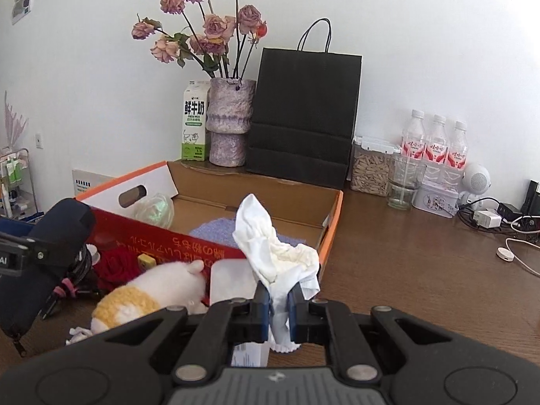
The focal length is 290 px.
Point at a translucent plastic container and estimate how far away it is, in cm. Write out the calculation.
Location: (371, 164)
Endpoints: (351, 161), (391, 169)
Size in pixels = sqrt((391 - 351)^2 + (169 - 161)^2) = 41 px
Real size: about 9.8 cm
Distance = focal length * real size / size in pixels = 290 * 9.8 / 41 = 69.3 cm
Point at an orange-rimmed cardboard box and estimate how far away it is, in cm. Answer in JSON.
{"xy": [206, 192], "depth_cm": 51.8}
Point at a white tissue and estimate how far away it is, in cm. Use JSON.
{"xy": [284, 272], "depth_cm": 12.0}
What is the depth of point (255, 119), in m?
0.705
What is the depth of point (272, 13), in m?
0.680
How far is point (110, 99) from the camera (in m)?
0.952
